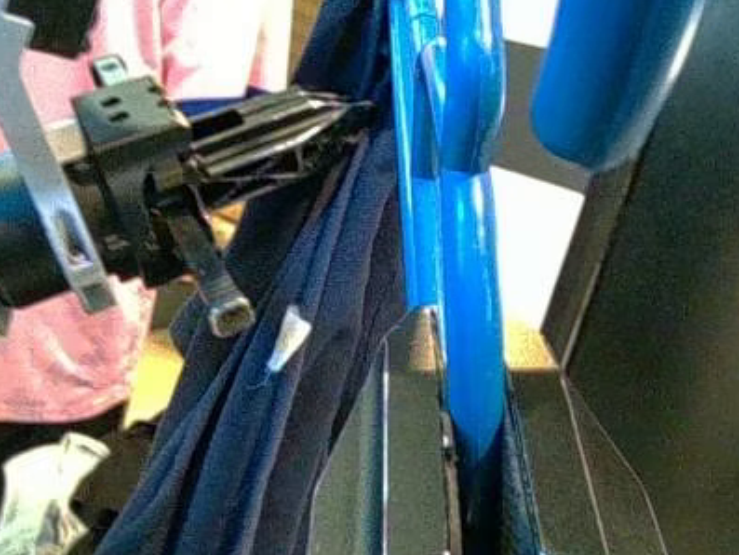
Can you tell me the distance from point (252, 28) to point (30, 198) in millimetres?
572

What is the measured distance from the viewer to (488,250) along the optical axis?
78 millimetres

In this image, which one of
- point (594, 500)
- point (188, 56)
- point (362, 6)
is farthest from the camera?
point (188, 56)

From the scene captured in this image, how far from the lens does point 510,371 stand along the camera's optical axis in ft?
0.269

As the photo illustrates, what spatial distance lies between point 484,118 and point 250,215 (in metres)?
0.183

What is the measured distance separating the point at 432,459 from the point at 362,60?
7.37 inches

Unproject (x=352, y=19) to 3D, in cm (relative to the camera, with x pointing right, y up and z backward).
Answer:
(-0.5, 8.2, -23.3)

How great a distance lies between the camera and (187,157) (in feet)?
0.779

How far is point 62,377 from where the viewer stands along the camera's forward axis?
83.8cm

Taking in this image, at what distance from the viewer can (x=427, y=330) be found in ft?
0.303

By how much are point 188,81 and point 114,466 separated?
40.3 centimetres

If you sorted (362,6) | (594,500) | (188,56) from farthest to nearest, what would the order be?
(188,56)
(362,6)
(594,500)

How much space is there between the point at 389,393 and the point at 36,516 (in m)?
0.713

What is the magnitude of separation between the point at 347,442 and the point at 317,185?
0.570 ft

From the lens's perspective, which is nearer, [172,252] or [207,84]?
[172,252]

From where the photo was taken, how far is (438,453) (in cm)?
7.3

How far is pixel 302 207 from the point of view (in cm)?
24.7

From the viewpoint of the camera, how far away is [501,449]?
0.254 feet

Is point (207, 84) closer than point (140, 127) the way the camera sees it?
No

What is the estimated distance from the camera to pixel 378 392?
0.267ft

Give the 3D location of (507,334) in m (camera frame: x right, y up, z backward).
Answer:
(0.016, -0.007, -0.089)

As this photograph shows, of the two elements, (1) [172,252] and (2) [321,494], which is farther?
(1) [172,252]

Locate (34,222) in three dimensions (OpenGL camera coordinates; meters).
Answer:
(-0.103, 0.017, -0.232)
